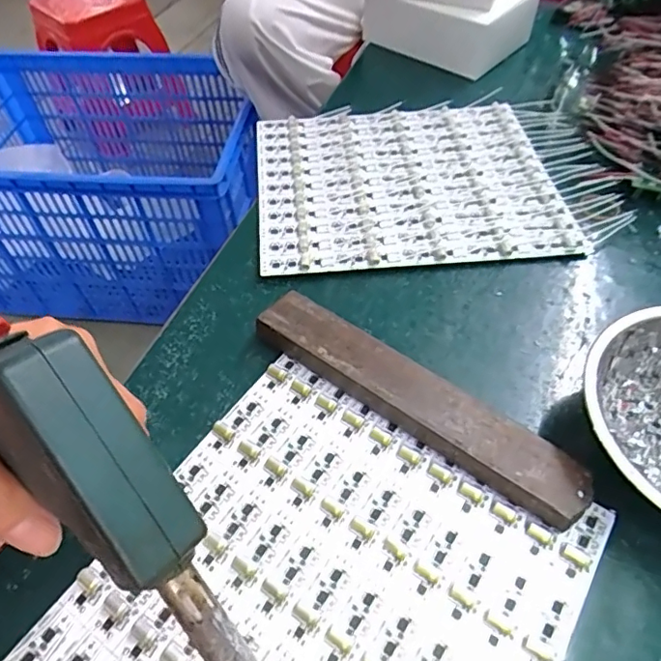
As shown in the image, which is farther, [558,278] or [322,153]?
[322,153]

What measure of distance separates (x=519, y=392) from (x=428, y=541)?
104 mm

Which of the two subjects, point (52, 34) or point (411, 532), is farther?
point (52, 34)

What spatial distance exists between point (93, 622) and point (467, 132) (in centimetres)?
44.1

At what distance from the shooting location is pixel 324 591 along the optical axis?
0.25 metres

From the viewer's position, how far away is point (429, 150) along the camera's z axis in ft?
1.51

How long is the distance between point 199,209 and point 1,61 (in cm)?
76.0

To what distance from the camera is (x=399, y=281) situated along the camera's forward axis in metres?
0.37

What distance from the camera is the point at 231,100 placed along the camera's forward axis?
119.3cm

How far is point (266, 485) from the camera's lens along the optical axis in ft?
0.92

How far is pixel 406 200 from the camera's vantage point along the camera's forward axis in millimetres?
420

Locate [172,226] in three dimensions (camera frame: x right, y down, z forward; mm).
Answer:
(-308, -203, 1053)

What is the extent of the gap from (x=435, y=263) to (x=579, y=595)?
0.708ft

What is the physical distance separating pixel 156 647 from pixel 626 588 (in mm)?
214

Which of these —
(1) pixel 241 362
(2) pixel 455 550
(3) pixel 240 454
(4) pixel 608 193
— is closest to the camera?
(2) pixel 455 550

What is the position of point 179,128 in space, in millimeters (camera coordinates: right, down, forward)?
(-380, -509, 1358)

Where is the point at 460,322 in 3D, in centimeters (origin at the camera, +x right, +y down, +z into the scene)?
(8.4, -0.5, 34.9)

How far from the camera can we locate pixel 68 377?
0.16 m

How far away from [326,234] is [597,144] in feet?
0.73

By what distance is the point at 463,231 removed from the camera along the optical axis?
0.39m

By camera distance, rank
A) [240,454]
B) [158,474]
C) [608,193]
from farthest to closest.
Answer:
1. [608,193]
2. [240,454]
3. [158,474]

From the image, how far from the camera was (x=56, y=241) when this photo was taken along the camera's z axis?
1.11 metres

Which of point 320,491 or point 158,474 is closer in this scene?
point 158,474
